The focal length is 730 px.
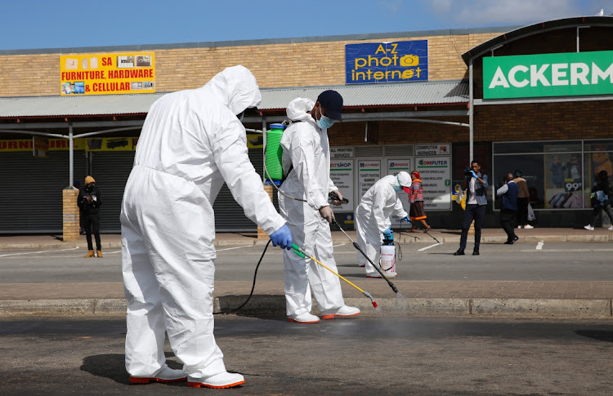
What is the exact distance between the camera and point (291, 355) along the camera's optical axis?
551cm

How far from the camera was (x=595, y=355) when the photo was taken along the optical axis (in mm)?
5344

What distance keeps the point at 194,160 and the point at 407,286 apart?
4.75 metres

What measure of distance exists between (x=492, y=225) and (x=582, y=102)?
187 inches

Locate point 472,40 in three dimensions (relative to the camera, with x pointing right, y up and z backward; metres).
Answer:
(5.45, 5.19, -23.89)

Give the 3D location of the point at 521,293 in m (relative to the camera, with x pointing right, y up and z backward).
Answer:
(2.34, -1.04, -7.88)

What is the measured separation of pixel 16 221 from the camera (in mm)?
26484

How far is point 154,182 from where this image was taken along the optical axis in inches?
177

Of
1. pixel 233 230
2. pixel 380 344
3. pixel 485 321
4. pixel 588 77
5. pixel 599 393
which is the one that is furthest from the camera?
pixel 233 230

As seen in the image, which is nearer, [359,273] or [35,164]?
[359,273]

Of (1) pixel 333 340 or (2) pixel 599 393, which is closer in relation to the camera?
(2) pixel 599 393

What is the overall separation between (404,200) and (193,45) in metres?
9.28

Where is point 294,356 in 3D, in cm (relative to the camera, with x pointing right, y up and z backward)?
(-9, -120, -548)

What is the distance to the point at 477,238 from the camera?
588 inches

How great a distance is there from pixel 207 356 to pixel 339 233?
19.0 metres

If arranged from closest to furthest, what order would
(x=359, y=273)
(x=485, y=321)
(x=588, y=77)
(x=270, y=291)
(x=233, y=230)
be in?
(x=485, y=321) → (x=270, y=291) → (x=359, y=273) → (x=588, y=77) → (x=233, y=230)

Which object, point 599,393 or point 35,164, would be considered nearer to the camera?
point 599,393

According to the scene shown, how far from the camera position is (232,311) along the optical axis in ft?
25.1

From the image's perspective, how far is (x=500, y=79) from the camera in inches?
802

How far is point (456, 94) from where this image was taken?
72.7ft

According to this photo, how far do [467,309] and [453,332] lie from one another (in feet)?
3.81

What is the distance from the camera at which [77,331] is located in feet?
22.4
